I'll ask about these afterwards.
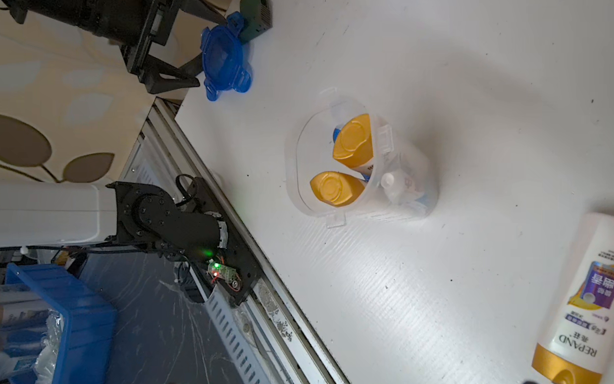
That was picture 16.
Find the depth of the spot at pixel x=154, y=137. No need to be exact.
25 in
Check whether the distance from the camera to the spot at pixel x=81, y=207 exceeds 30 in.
No
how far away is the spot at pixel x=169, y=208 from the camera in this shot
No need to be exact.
17 in
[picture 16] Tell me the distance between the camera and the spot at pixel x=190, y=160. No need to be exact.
22 in
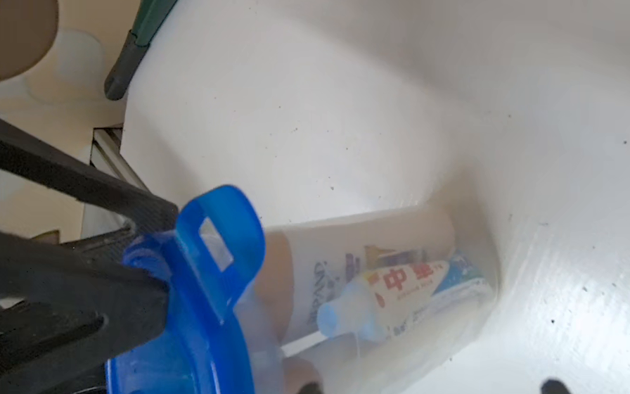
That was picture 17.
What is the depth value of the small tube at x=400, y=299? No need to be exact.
7 in
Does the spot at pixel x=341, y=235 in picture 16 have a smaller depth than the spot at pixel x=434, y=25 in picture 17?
No
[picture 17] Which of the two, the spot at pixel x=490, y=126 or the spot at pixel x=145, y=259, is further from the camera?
The spot at pixel x=490, y=126
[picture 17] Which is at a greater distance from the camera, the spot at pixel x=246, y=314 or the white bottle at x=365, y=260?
The white bottle at x=365, y=260
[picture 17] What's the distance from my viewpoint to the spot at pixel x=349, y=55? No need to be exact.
11 in
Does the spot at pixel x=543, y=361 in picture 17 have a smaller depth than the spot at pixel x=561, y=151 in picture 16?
Yes
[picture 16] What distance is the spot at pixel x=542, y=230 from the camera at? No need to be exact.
10 in
